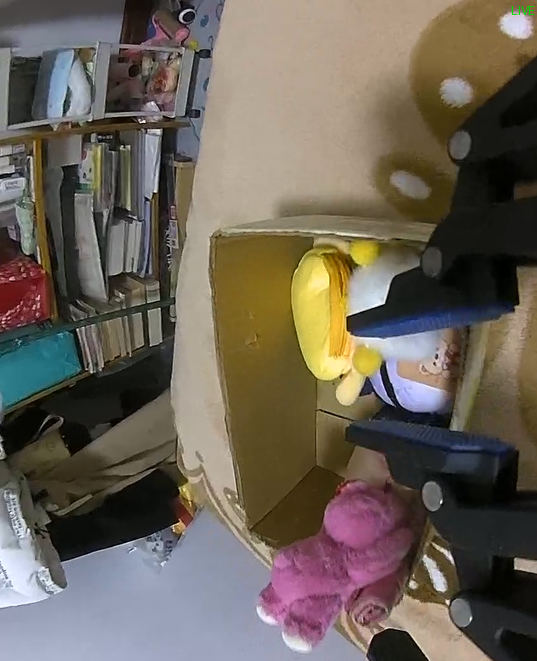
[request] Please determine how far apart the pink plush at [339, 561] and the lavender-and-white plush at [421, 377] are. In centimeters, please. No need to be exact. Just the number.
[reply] 12
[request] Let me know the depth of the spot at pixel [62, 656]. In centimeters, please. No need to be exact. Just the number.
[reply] 76
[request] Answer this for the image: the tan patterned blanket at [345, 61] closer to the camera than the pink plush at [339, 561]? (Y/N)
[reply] N.
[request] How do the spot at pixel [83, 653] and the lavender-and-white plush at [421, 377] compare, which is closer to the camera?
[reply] lavender-and-white plush at [421, 377]
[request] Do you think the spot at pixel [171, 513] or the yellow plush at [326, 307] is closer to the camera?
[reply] yellow plush at [326, 307]
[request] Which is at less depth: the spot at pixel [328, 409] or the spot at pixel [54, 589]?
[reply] spot at pixel [328, 409]
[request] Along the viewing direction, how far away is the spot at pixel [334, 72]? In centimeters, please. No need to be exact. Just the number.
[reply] 25
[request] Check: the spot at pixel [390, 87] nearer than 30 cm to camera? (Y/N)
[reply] Y.
